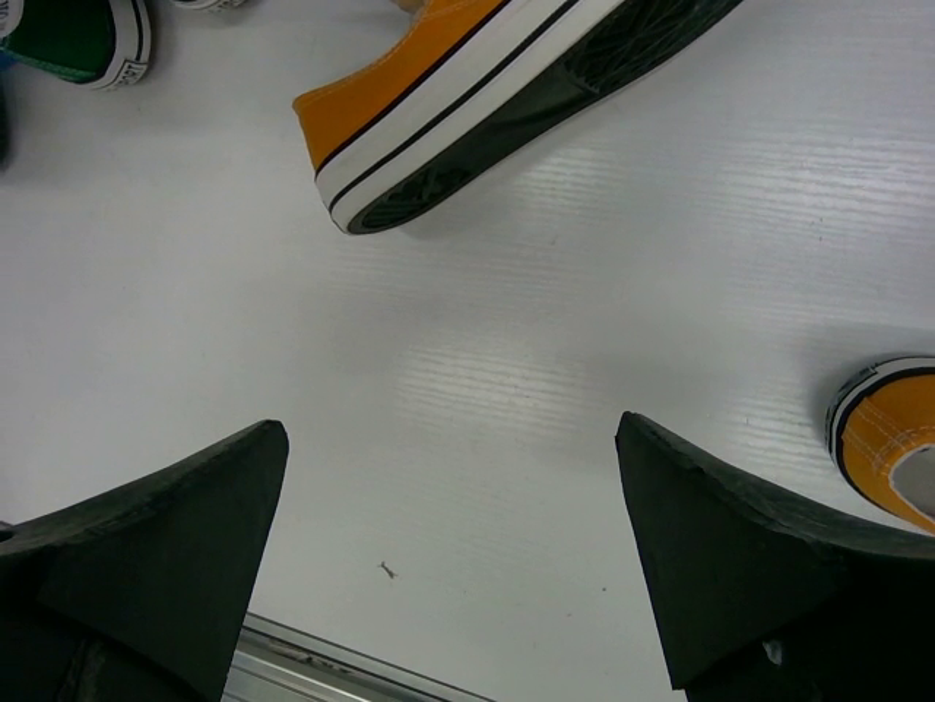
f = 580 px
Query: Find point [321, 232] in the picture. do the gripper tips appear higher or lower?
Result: The gripper tips are lower in the picture.
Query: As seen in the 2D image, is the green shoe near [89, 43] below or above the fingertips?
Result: The green shoe near [89, 43] appears above the fingertips in the 2D image.
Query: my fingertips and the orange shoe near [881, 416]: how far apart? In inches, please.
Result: About 6.7 inches.
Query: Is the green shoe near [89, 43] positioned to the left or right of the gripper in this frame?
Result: I'd say left.
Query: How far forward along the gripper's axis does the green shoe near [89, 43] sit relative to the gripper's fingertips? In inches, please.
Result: About 9.2 inches, forward only.
